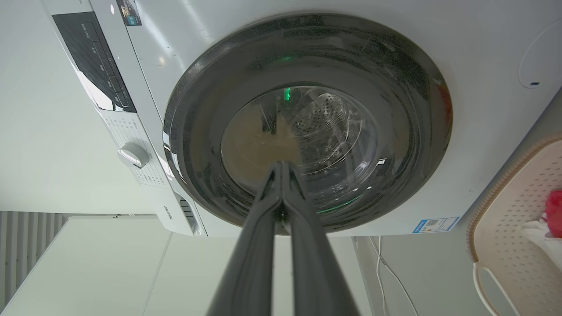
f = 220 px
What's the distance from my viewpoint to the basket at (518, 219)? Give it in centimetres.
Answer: 39.3 cm
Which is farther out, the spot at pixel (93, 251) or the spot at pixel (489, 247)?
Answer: the spot at pixel (93, 251)
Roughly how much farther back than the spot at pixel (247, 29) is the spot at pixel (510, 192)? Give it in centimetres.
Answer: 8.3 cm
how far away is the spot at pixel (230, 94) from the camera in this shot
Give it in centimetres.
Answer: 32.5 cm
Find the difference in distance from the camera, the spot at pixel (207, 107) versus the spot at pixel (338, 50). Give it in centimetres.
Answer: 4.9 cm
